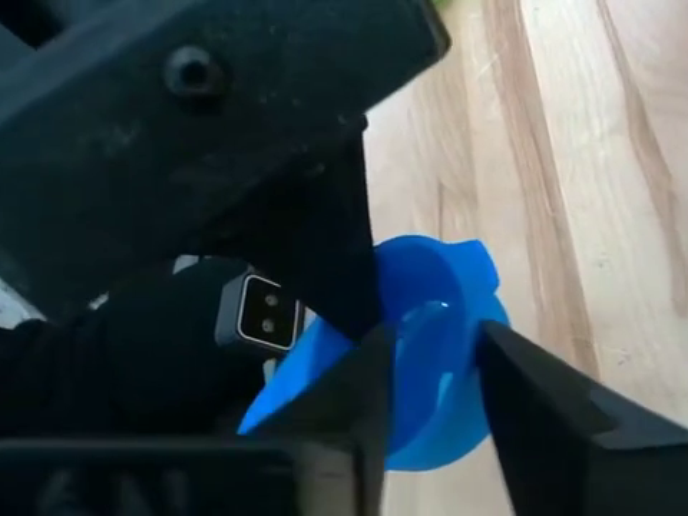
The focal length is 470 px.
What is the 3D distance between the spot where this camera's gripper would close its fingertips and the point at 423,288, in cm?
1.7

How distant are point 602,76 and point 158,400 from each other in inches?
24.53

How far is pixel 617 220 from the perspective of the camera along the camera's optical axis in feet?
0.67

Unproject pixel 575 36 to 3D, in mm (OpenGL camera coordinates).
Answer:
(137, 132, -262)

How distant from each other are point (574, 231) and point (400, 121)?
0.559ft

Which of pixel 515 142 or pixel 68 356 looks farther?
pixel 68 356

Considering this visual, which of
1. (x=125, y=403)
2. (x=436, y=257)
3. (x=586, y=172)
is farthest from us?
(x=125, y=403)

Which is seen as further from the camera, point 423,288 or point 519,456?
point 423,288

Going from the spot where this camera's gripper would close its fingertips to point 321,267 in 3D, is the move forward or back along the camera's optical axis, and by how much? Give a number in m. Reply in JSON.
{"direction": "forward", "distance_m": 0.020}

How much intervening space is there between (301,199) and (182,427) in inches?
25.35

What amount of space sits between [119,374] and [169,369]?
66 mm

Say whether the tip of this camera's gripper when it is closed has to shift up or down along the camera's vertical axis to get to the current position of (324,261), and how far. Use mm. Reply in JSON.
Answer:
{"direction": "up", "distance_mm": 18}

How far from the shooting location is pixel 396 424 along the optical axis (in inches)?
4.00

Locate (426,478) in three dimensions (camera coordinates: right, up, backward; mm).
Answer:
(40, -107, -220)

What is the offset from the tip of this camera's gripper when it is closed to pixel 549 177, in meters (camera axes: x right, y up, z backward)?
(0.089, 0.062, -0.130)

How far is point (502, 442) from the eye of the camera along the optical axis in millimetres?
85

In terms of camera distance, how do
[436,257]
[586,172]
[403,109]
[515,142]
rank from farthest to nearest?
[403,109] > [515,142] > [586,172] > [436,257]

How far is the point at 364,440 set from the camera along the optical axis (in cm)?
6.5

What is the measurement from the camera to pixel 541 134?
9.92 inches

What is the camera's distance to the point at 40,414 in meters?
0.60

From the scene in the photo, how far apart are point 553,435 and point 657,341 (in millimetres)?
147

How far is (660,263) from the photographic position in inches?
7.25

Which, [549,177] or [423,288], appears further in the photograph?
[549,177]

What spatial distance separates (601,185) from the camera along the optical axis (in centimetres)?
21.5

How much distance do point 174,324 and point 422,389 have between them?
583 millimetres

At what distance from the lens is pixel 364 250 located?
130mm

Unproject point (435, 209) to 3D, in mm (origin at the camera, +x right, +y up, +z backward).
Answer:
(57, 30, -285)
